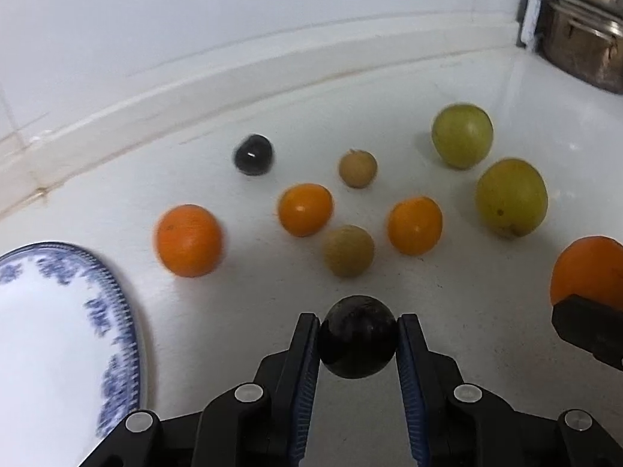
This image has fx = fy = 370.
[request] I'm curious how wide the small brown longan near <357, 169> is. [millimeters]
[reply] Looks like 26 millimetres.
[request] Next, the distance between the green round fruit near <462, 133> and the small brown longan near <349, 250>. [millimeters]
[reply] 127 millimetres
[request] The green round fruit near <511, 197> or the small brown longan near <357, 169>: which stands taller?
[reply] The green round fruit is taller.
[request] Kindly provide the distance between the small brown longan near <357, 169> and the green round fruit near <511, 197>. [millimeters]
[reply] That's roughly 101 millimetres.
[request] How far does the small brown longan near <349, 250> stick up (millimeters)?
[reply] It stands 23 millimetres high.
